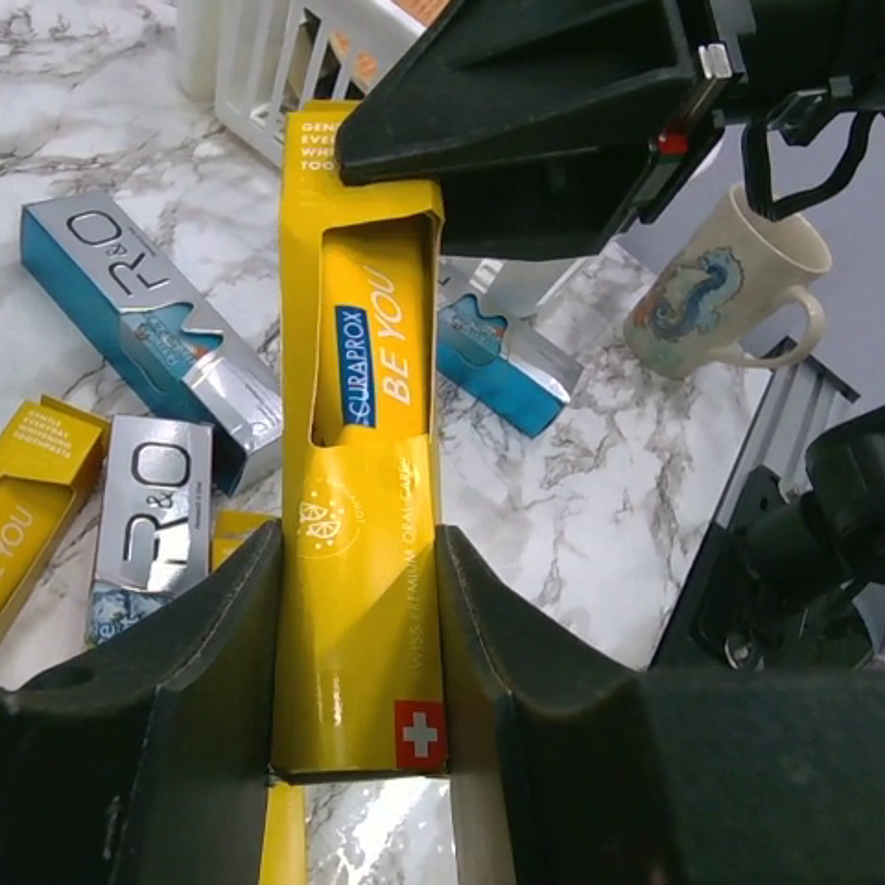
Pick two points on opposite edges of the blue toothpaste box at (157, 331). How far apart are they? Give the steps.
Physical span ≈ 5.9 cm
Edge pixels: (116, 368), (199, 294)
Span in the image = √((199 − 116)² + (368 − 294)²) = 111 px
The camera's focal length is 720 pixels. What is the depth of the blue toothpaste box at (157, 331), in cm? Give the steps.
Depth = focal length × physical span / span in the image = 720 × 5.9 / 111 = 38.3 cm
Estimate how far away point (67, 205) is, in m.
0.39
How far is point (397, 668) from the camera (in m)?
0.12
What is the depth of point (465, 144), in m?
0.17
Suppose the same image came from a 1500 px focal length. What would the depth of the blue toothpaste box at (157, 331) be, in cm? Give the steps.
Depth = focal length × physical span / span in the image = 1500 × 5.9 / 111 = 79.7 cm
